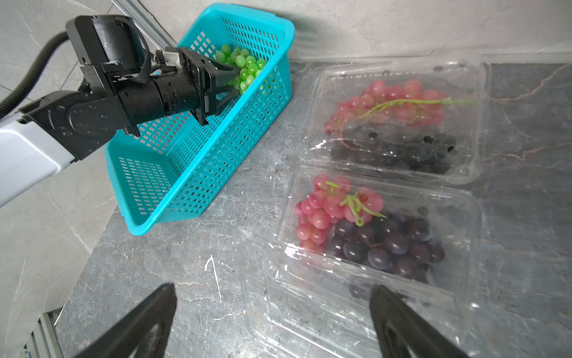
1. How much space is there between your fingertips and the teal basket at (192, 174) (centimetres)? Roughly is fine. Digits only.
23
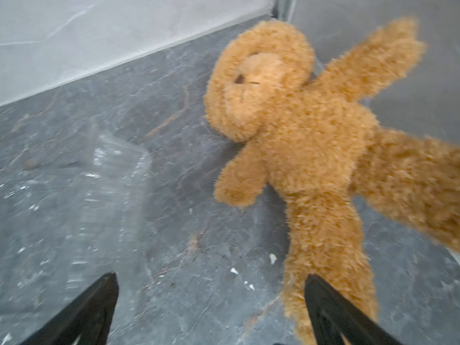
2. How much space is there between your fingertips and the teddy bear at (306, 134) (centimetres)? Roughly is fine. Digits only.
15
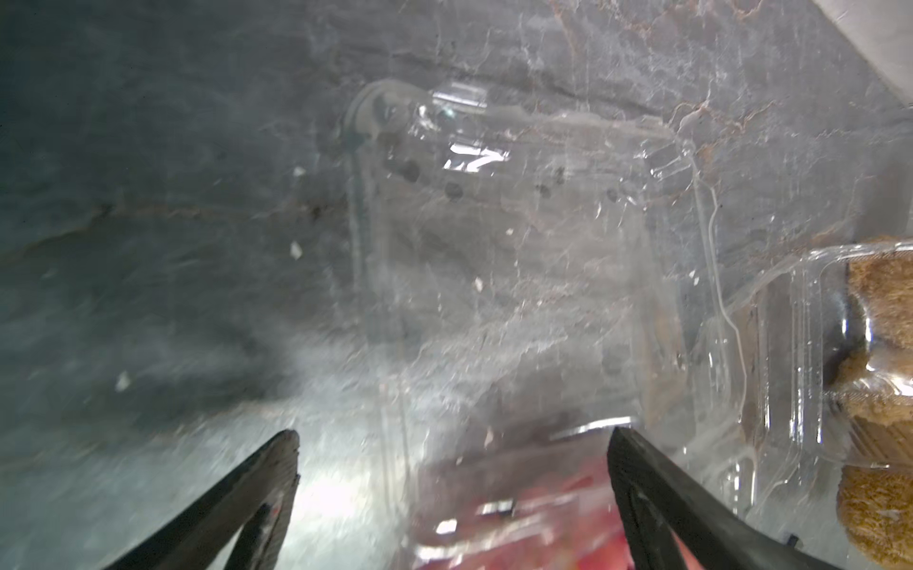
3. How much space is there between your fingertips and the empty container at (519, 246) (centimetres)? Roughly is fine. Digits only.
9
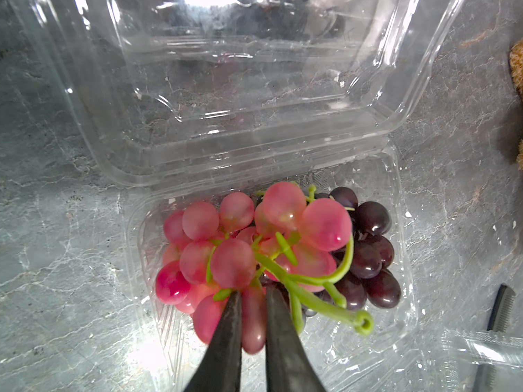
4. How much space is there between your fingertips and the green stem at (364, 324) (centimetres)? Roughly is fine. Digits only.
5
